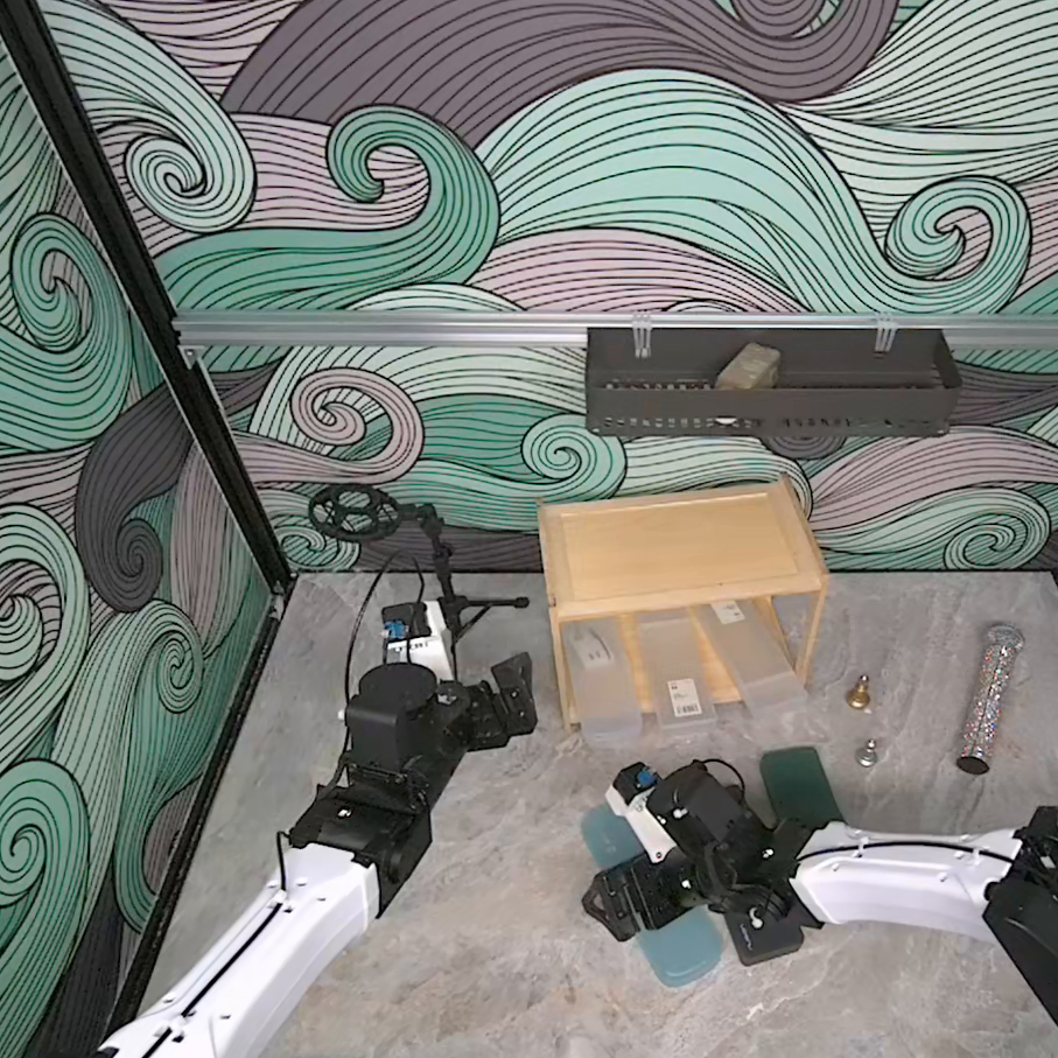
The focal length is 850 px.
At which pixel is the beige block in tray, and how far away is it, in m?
(752, 366), 0.928 m
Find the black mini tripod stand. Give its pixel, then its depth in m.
(348, 511), 0.950 m
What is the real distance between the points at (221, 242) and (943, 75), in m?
0.753
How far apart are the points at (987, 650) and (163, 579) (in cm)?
103.4
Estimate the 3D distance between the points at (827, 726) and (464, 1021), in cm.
54.3
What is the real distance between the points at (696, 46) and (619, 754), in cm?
73.5
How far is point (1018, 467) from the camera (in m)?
1.154
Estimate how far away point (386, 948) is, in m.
0.883
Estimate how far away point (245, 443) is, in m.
1.101
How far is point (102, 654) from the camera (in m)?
0.882
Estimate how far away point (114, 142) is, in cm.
84.4
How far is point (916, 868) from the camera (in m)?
0.560
